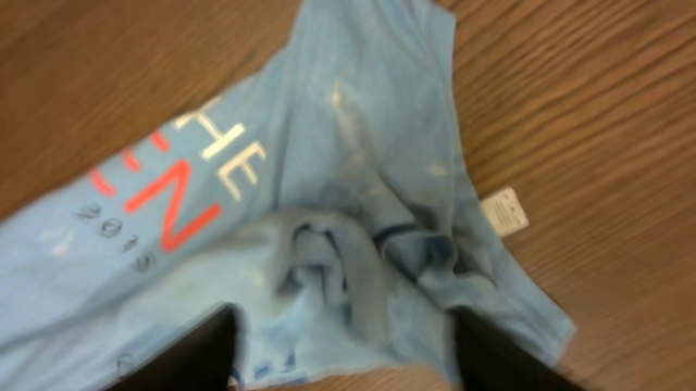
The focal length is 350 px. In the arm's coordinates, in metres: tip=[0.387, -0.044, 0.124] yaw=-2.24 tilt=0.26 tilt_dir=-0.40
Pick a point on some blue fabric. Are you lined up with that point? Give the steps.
Blue fabric: at (310, 167)
Where the gripper would land: (360, 213)
Offset right in the picture ≈ -0.032 m
Offset up in the picture ≈ 0.029 m
Picture right, in the arm's axes = (cos(yaw), sin(yaw)) = (cos(-2.24), sin(-2.24)) = (-0.620, -0.784)
Picture up, in the arm's axes = (-sin(yaw), cos(yaw)) = (0.784, -0.620)
Move = offset right × picture right + offset up × picture up = -0.032 × (-0.620, -0.784) + 0.029 × (0.784, -0.620) = (0.043, 0.007) m
Goal = tip + move = (0.387, -0.044) + (0.043, 0.007) = (0.430, -0.037) m
Distance to move = √(0.043² + 0.007²) = 0.044 m
Lined up (within 0.02 m)? 0.044 ≥ 0.02, so no
